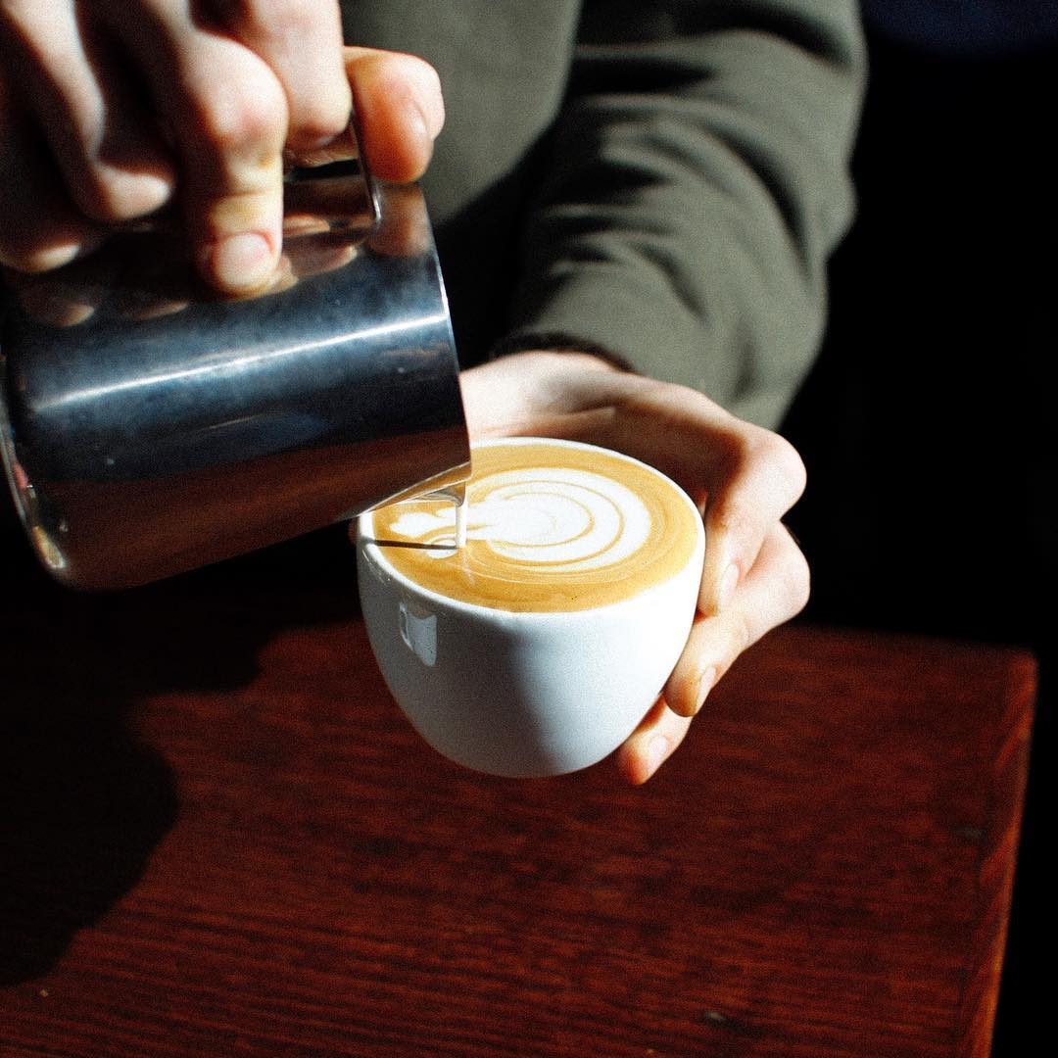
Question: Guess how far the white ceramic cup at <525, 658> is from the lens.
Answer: 46.3 cm from the camera.

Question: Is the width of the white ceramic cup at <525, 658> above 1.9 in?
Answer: Yes.

